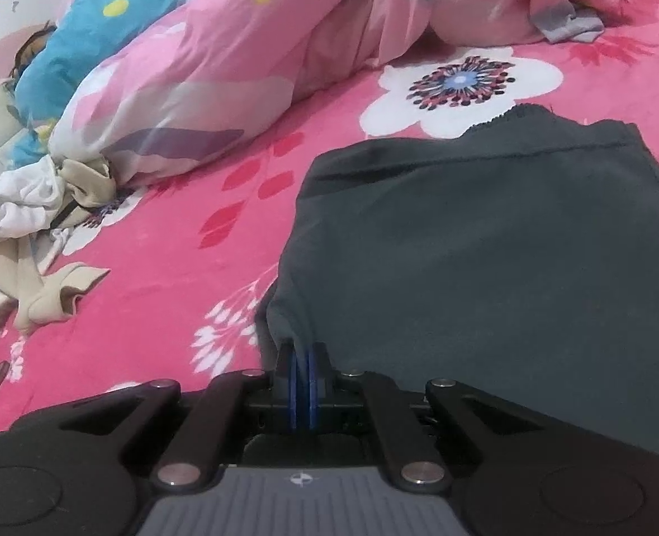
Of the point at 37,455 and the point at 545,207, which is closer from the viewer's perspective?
the point at 37,455

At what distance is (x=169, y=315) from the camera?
31.6cm

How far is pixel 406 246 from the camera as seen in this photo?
0.579ft

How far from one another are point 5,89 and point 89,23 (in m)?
0.685

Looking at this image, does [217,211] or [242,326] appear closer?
[242,326]

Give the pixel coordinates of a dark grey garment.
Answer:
[501,262]

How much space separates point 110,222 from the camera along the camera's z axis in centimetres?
55.7

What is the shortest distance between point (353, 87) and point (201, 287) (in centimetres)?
33.7

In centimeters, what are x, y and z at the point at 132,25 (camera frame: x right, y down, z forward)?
(-37.0, -46.2, 63.4)

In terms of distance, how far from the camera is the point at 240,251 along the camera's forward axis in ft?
1.141

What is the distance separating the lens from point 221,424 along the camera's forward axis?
0.233 feet

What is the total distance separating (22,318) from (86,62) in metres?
0.512

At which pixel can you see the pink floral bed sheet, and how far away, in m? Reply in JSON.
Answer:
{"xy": [194, 262], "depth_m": 0.366}

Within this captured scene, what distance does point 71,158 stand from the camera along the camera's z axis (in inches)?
22.89

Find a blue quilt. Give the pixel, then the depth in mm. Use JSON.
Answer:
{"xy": [110, 21], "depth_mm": 622}

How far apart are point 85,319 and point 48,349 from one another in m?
0.055

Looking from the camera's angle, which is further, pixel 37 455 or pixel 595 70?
pixel 595 70

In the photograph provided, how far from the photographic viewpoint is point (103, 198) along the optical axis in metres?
0.607

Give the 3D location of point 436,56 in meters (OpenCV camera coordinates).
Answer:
(0.143, -0.272, 0.482)

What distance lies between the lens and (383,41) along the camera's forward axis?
48.2cm
